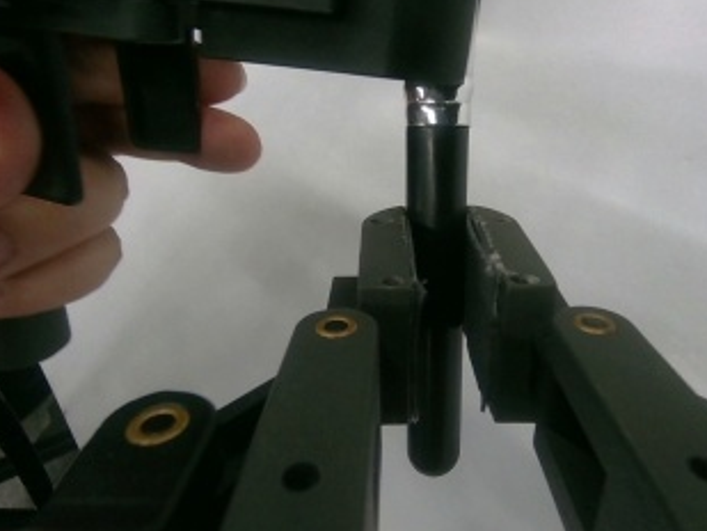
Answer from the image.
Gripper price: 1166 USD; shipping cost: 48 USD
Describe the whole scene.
Two dark gripper jaws with brass-coloured rings at their joints sit on either side of an upright black rod with a rounded end. A dark device is at the top, and a person's fingers are visible at the left. The background is a plain, pale grey surface.

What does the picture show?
A dark robotic gripper's jaws are on either side of a black rod with a shiny silver band, while a hand is visible at the left by a dark device.

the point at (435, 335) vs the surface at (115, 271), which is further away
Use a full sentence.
Comparing the surface at (115, 271) and the point at (435, 335), the more distant object is the surface at (115, 271).

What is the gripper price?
The gripper price is 1166 USD.

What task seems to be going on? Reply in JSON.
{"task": "gripping or positioning a black rod between the gripper jaws"}

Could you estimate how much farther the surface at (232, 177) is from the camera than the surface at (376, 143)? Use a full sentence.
Relative to the camera, the surface at (232, 177) is deeper than the surface at (376, 143) by 48 mm.

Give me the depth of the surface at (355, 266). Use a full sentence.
From the lens, the surface at (355, 266) is about 198 mm away.

